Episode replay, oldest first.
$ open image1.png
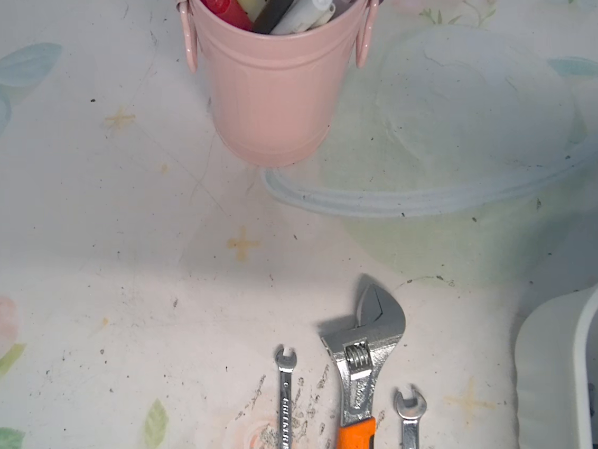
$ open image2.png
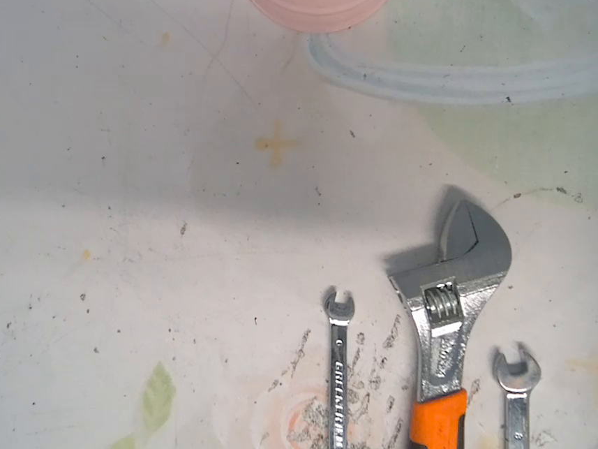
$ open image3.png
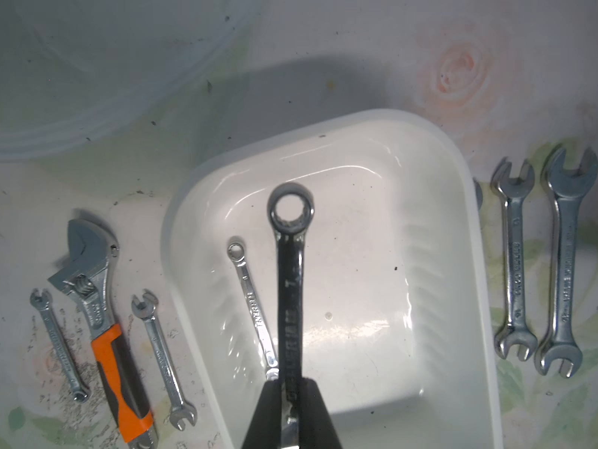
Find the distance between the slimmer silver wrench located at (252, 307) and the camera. Approximately 19.8 cm.
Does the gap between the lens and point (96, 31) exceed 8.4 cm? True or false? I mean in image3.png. true
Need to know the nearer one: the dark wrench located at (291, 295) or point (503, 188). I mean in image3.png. It's the dark wrench located at (291, 295).
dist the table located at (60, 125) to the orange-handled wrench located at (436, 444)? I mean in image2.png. That's roughly 24.1 cm.
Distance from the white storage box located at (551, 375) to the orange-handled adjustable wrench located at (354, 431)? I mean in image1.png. roughly 11.4 cm
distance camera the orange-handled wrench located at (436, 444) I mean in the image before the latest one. I'd estimate 21.6 cm.
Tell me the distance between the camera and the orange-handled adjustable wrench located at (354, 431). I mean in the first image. 22.1 cm, roughly.
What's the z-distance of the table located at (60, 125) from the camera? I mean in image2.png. Looks like 25.0 cm.
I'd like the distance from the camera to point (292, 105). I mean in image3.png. Its depth is about 18.3 cm.
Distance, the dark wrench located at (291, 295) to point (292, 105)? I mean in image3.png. 14.3 cm or so.
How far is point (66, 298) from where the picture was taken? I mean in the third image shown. Close to 19.8 cm.
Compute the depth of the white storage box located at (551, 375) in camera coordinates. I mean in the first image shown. It's 20.9 cm away.
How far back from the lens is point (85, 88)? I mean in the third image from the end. The depth is 28.6 cm.
